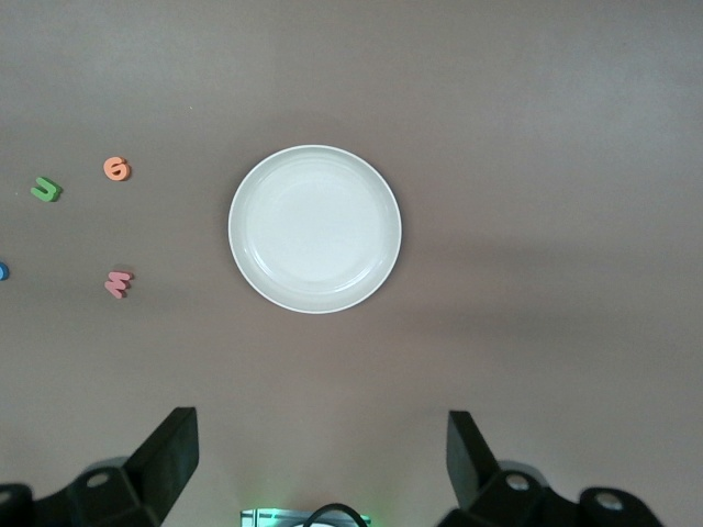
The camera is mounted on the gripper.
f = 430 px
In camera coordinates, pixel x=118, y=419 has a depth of 589 millimeters.
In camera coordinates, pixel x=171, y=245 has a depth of 517 millimeters.
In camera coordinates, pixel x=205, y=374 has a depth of 570 millimeters.
